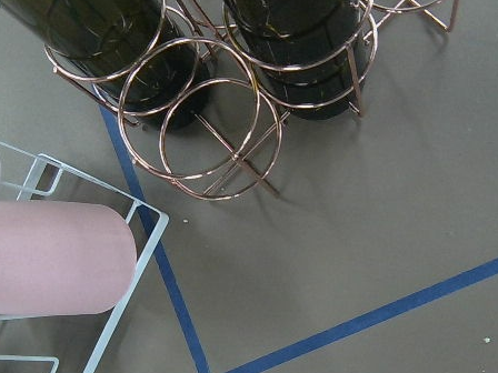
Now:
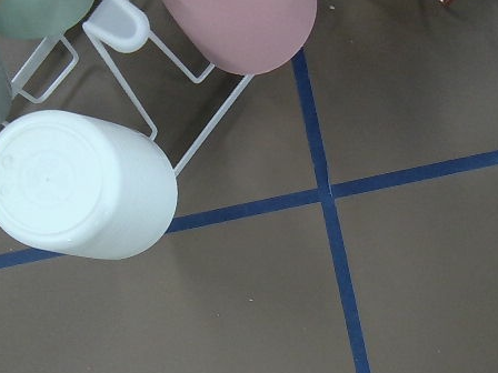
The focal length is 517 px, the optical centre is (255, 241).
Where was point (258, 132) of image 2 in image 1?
[144, 341]
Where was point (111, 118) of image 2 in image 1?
[28, 350]
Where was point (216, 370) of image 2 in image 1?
out of view
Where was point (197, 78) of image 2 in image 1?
hidden
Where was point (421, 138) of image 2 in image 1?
[284, 320]
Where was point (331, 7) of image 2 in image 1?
[185, 220]
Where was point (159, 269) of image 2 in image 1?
out of view
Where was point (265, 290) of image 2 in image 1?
out of view
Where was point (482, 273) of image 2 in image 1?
out of view
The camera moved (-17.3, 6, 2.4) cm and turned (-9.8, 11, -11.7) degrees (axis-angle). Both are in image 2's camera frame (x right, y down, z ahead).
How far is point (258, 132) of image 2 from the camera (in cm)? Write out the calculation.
Match in image 1: (144, 341)
Lens distortion: small
Corrected for the turn = (144, 341) rotated by (9.8, -11, 11.7) degrees = (27, 219)
Disparity in x = 27 - 258 = -231 px
Pixels from centre = 27 - 255 = -228 px
Depth = (focal length × move right - pixels from centre × move ahead) / disparity = (517 × (-17.3) - (-228) × 2.4) / (-231) = (-8944.1 - (-547.2)) / (-231) = -8396.9 / (-231) = 36.4 cm
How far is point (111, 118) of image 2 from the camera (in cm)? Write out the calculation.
Match in image 1: (28, 350)
Lens distortion: small
Corrected for the turn = (28, 350) rotated by (9.8, -11, 11.7) degrees = (-109, 204)
Disparity in x = -109 - 111 = -220 px
Pixels from centre = -109 - 255 = -364 px
Depth = (focal length × move right - pixels from centre × move ahead) / disparity = (517 × (-17.3) - (-364) × 2.4) / (-220) = (-8944.1 - (-873.6)) / (-220) = -8070.5 / (-220) = 36.7 cm
